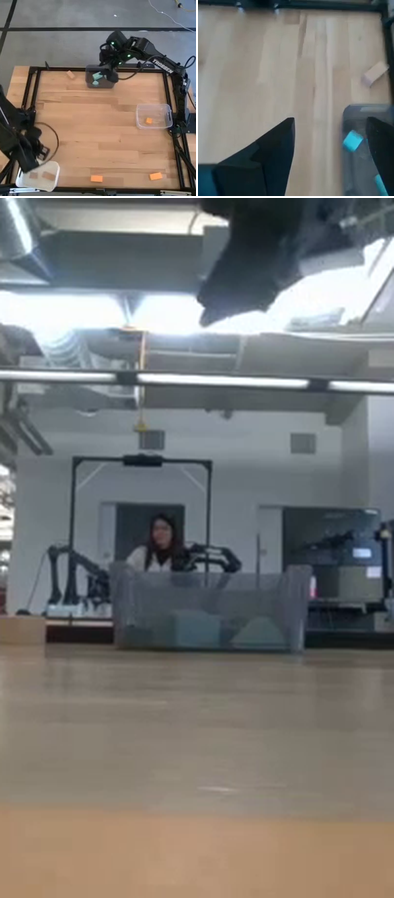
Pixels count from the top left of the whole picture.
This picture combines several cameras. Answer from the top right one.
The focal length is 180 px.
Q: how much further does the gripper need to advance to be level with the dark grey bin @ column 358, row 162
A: 21.5 cm
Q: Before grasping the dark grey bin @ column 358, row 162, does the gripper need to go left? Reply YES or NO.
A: NO
